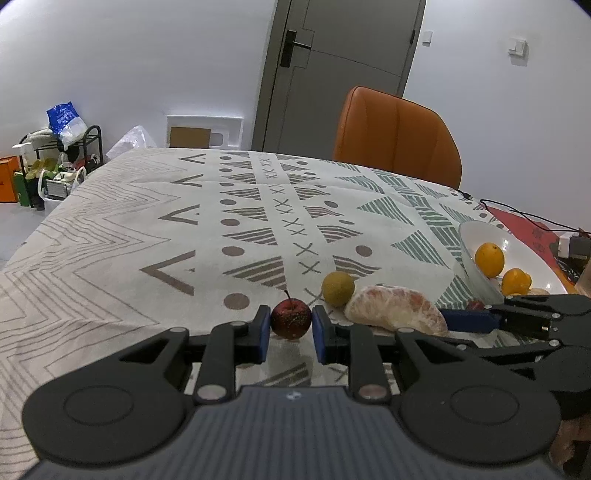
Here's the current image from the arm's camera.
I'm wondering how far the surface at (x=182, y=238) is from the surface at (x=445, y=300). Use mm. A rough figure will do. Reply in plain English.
Somewhere around 256 millimeters.
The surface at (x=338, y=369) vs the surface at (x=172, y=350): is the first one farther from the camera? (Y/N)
Y.
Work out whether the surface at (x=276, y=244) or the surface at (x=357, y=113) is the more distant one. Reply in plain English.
The surface at (x=357, y=113) is deeper.
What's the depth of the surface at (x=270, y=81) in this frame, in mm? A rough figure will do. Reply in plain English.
The depth is 1380 millimeters.
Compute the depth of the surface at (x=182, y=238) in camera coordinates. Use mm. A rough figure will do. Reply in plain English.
Roughly 233 millimeters.
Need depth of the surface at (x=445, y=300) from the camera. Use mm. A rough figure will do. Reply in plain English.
237 millimeters.
